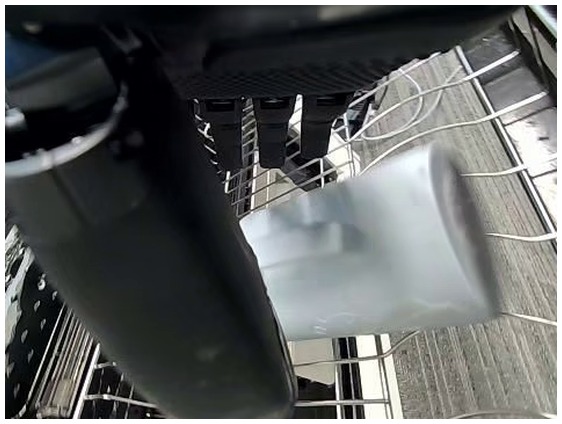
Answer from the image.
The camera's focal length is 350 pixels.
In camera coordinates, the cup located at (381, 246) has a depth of 0.144 m.
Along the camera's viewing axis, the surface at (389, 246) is 0.142 m out.
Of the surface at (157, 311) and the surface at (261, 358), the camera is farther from the surface at (261, 358).
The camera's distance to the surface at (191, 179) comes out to 0.059 m.
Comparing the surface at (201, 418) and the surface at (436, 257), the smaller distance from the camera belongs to the surface at (201, 418).
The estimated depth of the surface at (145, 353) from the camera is 0.067 m.
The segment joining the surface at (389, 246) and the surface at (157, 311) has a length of 0.103 m.
